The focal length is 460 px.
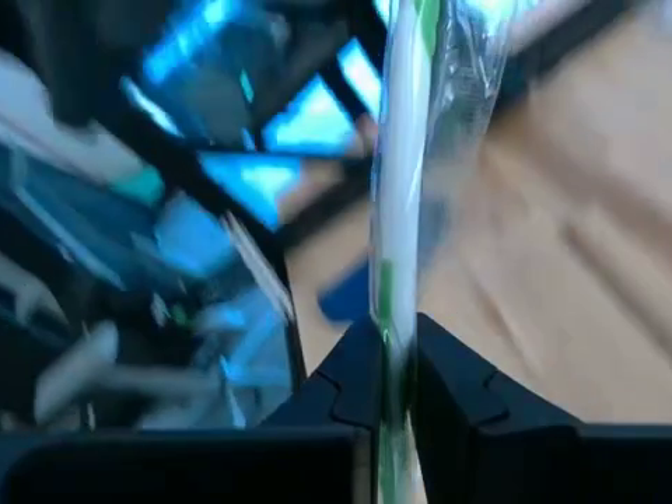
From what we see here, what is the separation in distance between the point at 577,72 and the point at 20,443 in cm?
234.8

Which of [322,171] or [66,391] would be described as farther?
[66,391]

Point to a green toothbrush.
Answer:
(395, 210)

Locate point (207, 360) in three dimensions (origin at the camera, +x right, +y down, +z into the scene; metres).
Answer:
(-0.368, 0.313, 1.320)

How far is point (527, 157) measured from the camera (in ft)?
1.720

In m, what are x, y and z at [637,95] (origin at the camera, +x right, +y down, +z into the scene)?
(0.330, -0.171, 0.479)

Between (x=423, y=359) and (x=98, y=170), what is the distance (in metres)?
4.021

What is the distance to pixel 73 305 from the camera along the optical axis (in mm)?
653

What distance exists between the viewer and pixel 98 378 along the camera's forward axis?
1.038m

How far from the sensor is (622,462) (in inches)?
1.34

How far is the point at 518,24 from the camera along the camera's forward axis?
660 mm

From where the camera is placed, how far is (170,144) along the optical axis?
546 mm

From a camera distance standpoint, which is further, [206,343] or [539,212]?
[206,343]

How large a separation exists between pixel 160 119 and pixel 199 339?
2.883ft

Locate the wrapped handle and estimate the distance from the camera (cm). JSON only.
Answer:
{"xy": [385, 315], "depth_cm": 9.7}

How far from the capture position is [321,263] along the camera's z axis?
638 millimetres

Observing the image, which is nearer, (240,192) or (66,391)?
(240,192)

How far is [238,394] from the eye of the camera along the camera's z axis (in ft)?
5.510

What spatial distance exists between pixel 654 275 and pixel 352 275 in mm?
316
